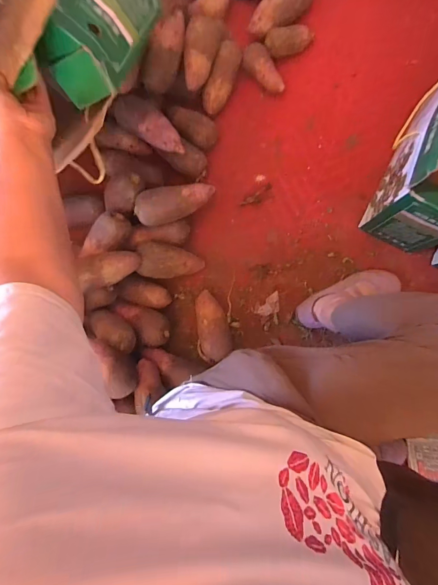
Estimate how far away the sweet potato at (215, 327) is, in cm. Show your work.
Endpoints: (206, 290), (213, 364)
Physical size ≈ 17.4 cm
Apparent size = sqrt((213 - 206)^2 + (364 - 290)^2) = 74 px
Focal length ≈ 350 px
Distance = focal length * physical size / apparent size = 350 * 17.4 / 74 = 82.3 cm
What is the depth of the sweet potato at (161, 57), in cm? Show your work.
Endpoints: (176, 10), (155, 94)
Physical size ≈ 19.1 cm
Apparent size = sqrt((176 - 155)^2 + (94 - 10)^2) = 87 px
Distance = focal length * physical size / apparent size = 350 * 19.1 / 87 = 76.8 cm
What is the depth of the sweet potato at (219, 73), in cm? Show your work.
Endpoints: (236, 43), (207, 114)
Physical size ≈ 18.2 cm
Apparent size = sqrt((236 - 207)^2 + (114 - 43)^2) = 77 px
Distance = focal length * physical size / apparent size = 350 * 18.2 / 77 = 82.7 cm
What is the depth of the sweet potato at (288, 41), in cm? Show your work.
Endpoints: (264, 45), (313, 35)
Physical size ≈ 11.7 cm
Apparent size = sqrt((313 - 264)^2 + (45 - 35)^2) = 50 px
Distance = focal length * physical size / apparent size = 350 * 11.7 / 50 = 81.9 cm
